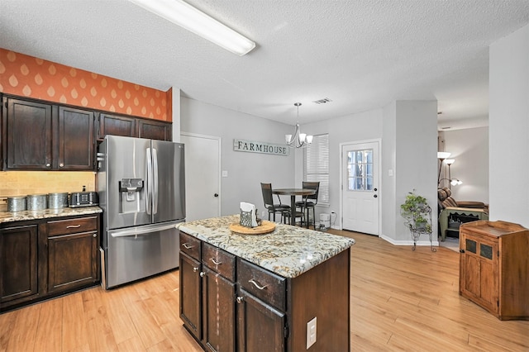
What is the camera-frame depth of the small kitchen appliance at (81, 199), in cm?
289.5
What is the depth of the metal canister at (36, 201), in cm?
264.1
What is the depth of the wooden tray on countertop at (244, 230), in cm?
170.6
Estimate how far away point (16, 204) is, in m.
2.539
